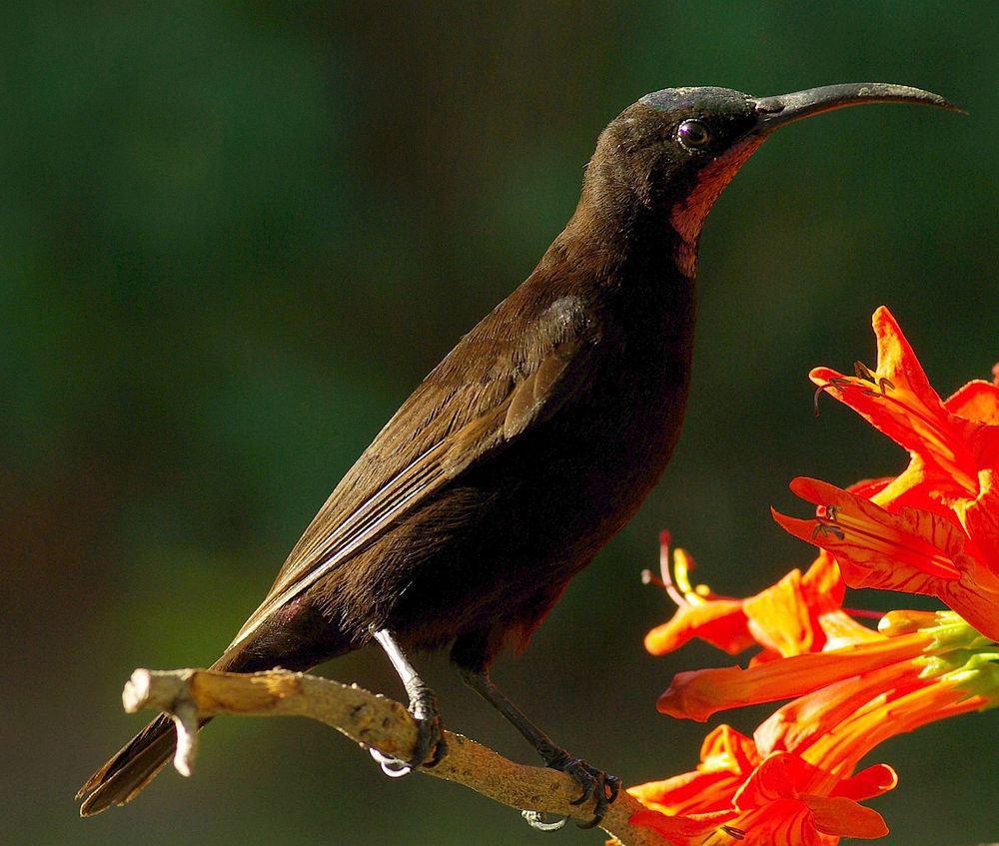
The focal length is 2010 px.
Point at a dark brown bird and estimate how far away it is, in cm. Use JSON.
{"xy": [521, 436], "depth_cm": 23.6}
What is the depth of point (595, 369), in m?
0.235
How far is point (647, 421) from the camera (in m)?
0.234
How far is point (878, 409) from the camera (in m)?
0.202
